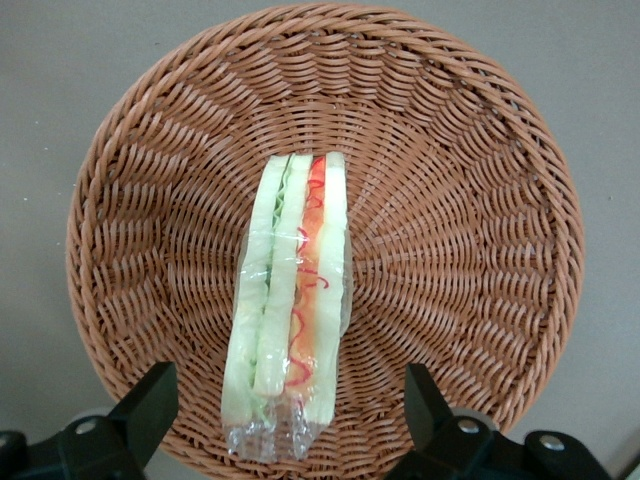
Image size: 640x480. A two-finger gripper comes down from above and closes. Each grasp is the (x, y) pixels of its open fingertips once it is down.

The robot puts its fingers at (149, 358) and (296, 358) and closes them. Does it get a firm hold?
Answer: No

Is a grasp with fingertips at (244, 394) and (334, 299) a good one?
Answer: No

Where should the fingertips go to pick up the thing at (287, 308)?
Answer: [[220, 349], [356, 342]]

